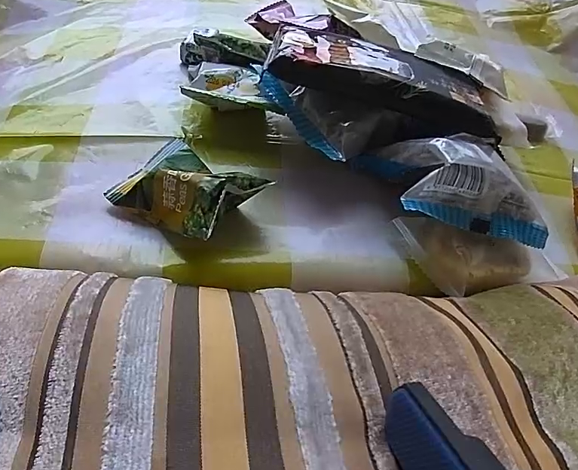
* **the green pea packet located at [185, 201] or the spot at pixel [364, 312] farther away:** The green pea packet located at [185, 201].
* **depth to the spot at pixel [307, 204]:** 9.1 inches.
* **real distance the green pea packet located at [185, 201] to the striped cushion located at [200, 446]:** 4.6 inches.
